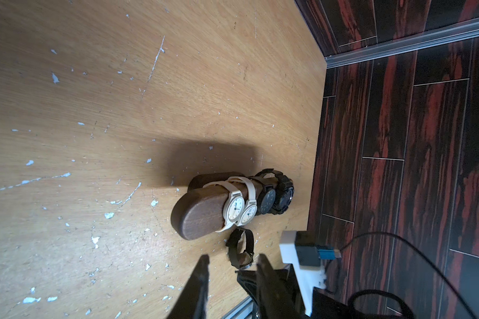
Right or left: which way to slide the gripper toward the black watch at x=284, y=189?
Right, that's it.
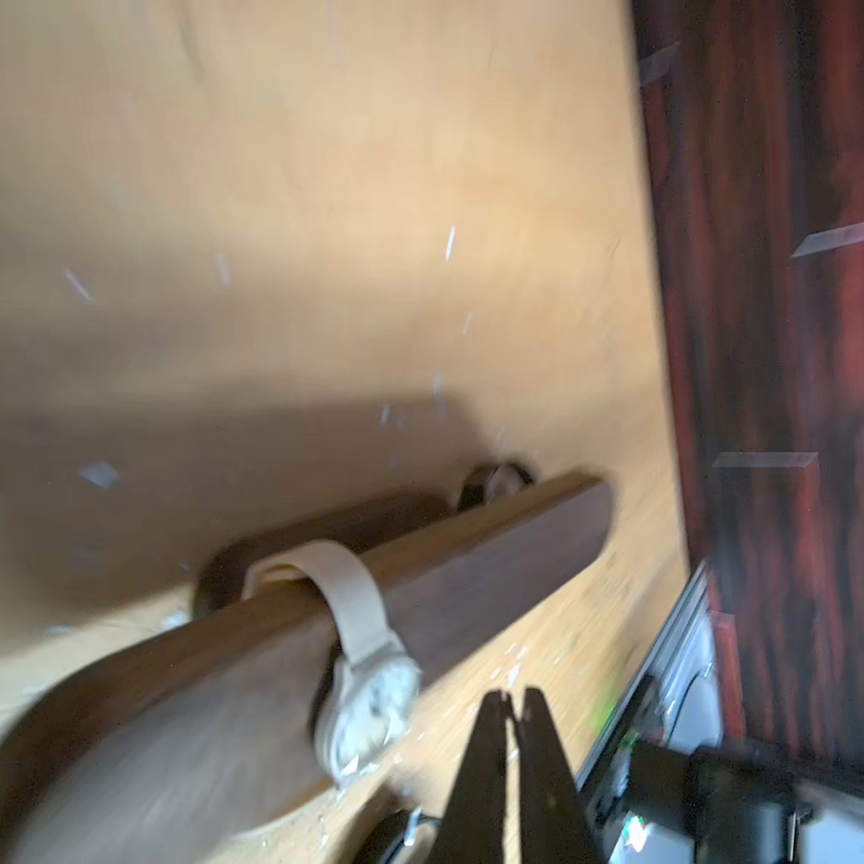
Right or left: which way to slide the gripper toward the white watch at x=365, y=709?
Left, that's it.
